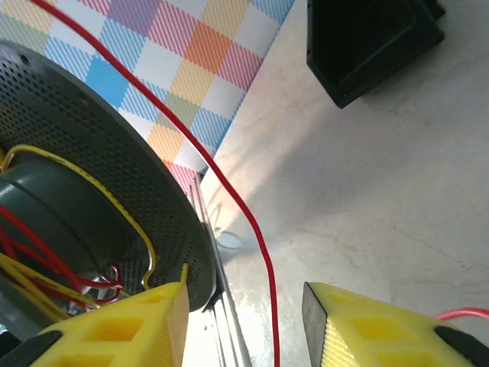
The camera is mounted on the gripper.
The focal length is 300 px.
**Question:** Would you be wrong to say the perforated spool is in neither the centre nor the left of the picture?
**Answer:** yes

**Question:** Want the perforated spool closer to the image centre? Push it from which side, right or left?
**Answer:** left

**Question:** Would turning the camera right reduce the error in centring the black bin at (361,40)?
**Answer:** yes

